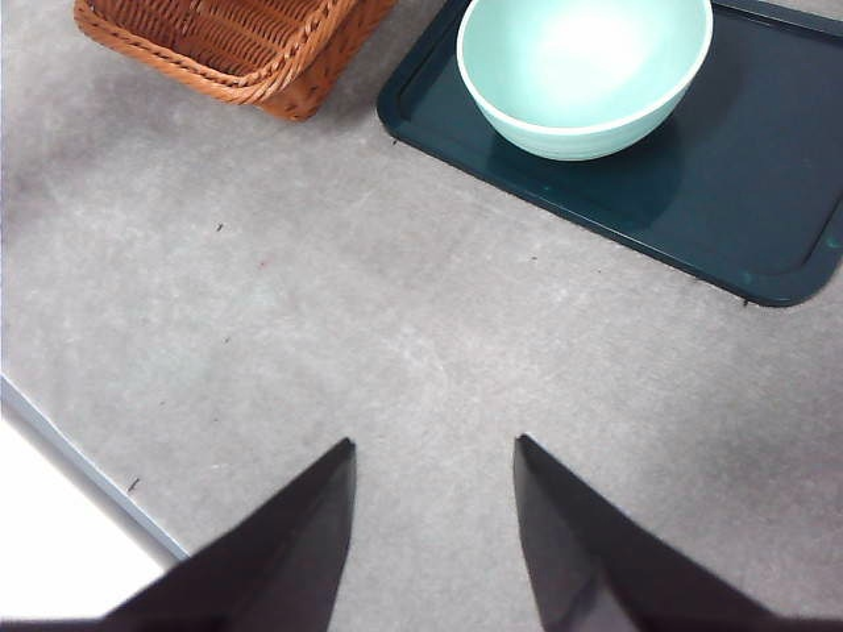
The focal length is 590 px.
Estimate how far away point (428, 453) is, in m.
0.293
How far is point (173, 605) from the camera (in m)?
0.069
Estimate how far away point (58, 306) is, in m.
0.381
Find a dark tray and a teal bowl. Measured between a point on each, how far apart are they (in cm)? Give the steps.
Dark tray: pixel (730, 196), depth: about 29.9 cm
Teal bowl: pixel (574, 78), depth: about 33.9 cm
Difference across the image: about 10.2 cm
Depth difference = 33.9 - 29.9 = 4.0 cm
Distance = sqrt(difference across the image^2 + depth difference^2) = sqrt(10.2^2 + 4.0^2) = 11.0 cm
